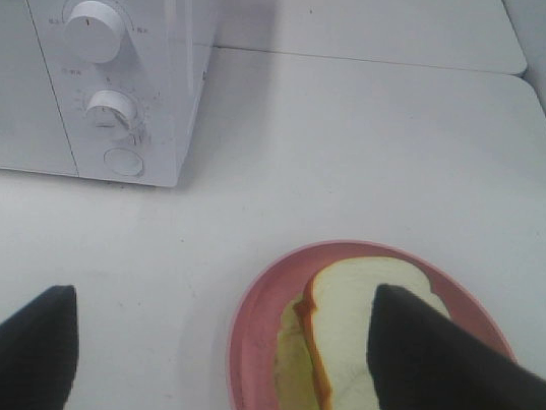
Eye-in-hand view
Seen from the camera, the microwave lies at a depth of 14.9 inches.
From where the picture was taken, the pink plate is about 16.1 inches away.
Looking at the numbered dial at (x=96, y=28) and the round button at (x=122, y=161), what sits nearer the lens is the numbered dial.
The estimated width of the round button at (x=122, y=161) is 1.4 inches.
